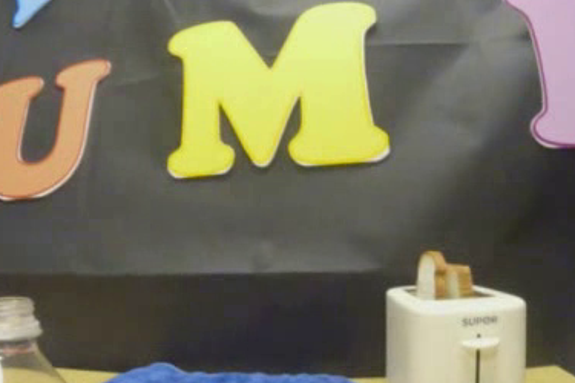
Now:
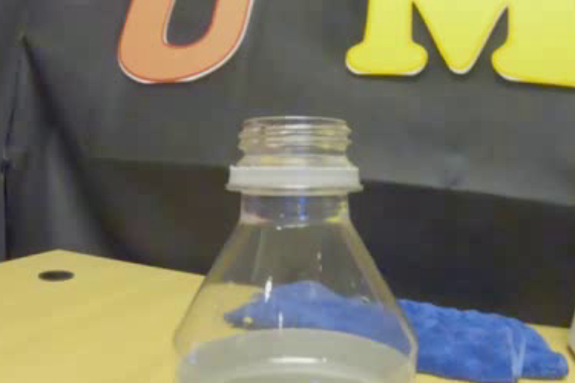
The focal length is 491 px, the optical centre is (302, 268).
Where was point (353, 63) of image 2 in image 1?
[173, 168]
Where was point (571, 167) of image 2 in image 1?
[364, 237]
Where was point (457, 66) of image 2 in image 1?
[259, 160]
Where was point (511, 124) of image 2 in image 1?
[309, 206]
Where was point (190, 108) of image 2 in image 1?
[44, 220]
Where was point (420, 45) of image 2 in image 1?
[227, 144]
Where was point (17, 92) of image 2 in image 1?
out of view
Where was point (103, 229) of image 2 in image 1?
out of view
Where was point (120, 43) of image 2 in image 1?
out of view
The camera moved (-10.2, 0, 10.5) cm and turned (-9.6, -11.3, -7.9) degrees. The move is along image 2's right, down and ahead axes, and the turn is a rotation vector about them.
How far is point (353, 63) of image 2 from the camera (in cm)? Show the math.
In image 1: (173, 168)
Lens distortion: too large to triangulate
Depth by eye ~ 65.1 cm
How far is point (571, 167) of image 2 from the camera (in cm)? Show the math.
In image 1: (364, 237)
Lens distortion: too large to triangulate
Depth by eye ~ 53.9 cm
